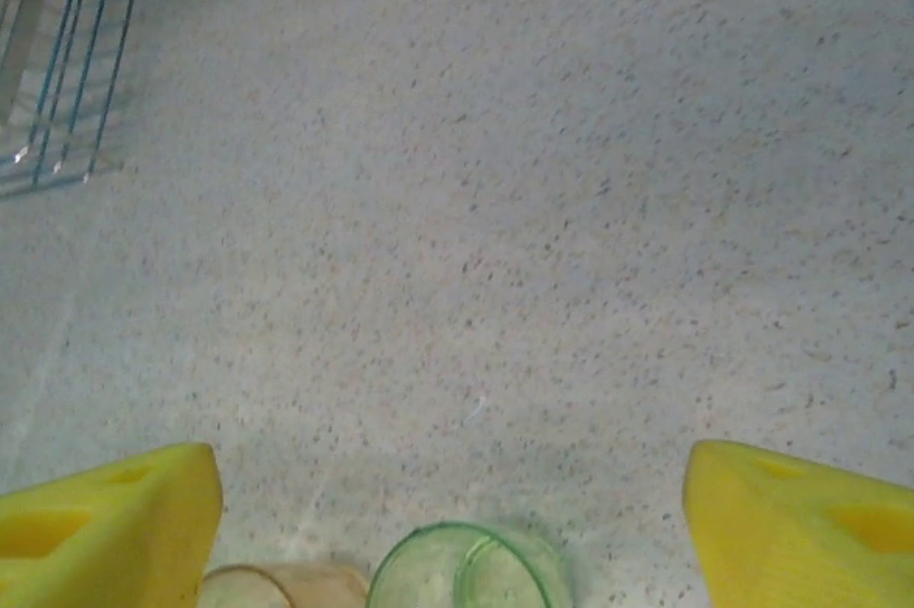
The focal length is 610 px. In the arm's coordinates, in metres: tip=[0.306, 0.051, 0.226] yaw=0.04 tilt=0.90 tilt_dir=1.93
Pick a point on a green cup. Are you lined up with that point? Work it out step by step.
Green cup: pixel (450, 566)
Spot straight below the gripper: (620, 482)
Offset right in the image ~ -0.084 m
Offset up in the image ~ -0.038 m
Image right, in the arm's axes = (cos(yaw), sin(yaw)) = (cos(0.04), sin(0.04)) = (0.999, 0.040)
Image up, in the arm's axes = (-sin(yaw), cos(yaw)) = (-0.040, 0.999)
Move = offset right * image right + offset up * image up = -0.084 * (0.999, 0.040) + (-0.038) * (-0.040, 0.999) = (-0.082, -0.041) m
Target = tip + move = (0.306, 0.051) + (-0.082, -0.041) = (0.224, 0.010) m
Length of the move = sqrt((-0.082)**2 + (-0.041)**2) = 0.092 m
Lined up (within 0.02 m)? 0.092 >= 0.02, so no
